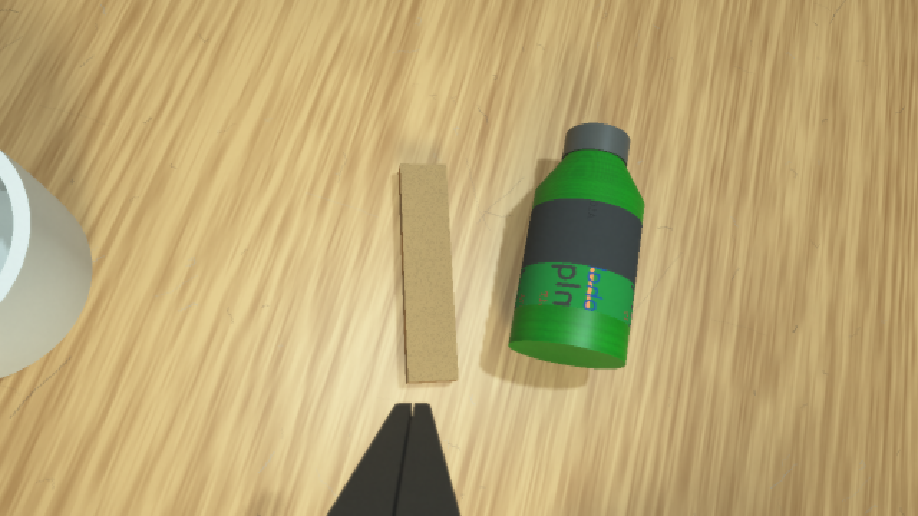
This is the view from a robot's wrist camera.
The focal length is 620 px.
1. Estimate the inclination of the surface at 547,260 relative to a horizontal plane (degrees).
50°
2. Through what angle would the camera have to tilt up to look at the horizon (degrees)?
72°
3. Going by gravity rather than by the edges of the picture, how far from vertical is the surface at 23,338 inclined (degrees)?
2°
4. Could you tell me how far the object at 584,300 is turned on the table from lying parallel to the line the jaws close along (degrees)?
79°
